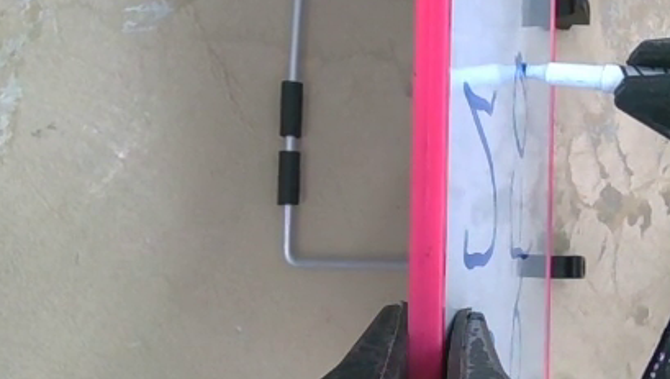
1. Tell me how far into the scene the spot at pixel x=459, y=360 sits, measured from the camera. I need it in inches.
4.3 in.
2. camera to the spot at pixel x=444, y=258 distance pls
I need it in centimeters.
12.3 cm.
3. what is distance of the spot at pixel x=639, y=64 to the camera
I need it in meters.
0.228 m.
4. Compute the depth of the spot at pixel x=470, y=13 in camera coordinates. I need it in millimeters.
144 mm.
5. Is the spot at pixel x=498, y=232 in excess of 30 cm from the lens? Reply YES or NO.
NO.
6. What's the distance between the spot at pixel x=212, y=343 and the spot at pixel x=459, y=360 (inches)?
9.8 in.
